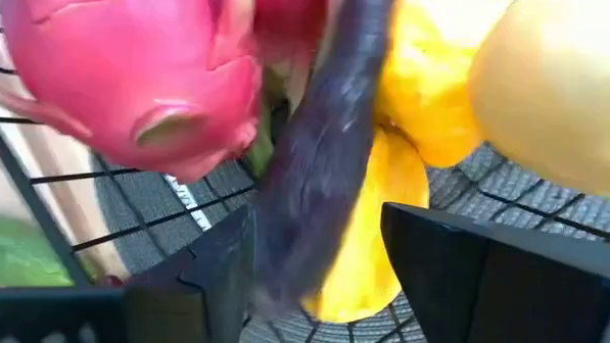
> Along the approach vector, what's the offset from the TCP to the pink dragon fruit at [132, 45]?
The approach depth from the fingertips to the pink dragon fruit at [132, 45] is about 1.0 cm.
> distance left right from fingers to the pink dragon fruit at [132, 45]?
The side-to-side move that centers the gripper on the pink dragon fruit at [132, 45] is 5.9 cm left.
